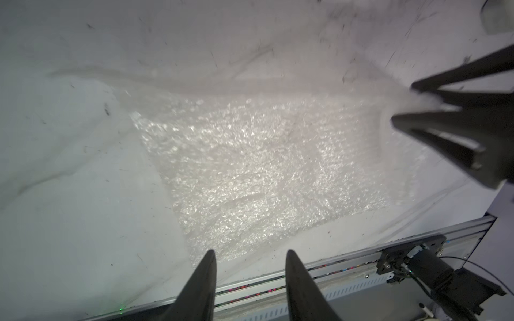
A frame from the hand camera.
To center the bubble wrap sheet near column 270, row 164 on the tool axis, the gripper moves 2.1 centimetres right and 2.4 centimetres down.
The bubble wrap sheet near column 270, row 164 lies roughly 14.6 centimetres from the fingertips.
